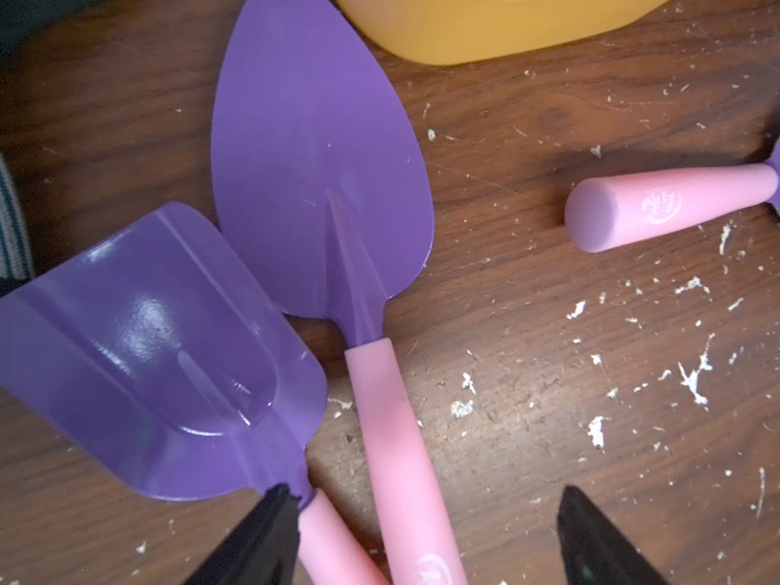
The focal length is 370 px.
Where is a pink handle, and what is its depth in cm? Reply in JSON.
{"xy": [411, 512], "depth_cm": 12.3}
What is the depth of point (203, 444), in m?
0.128
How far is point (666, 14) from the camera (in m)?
0.162
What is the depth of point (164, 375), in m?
0.117
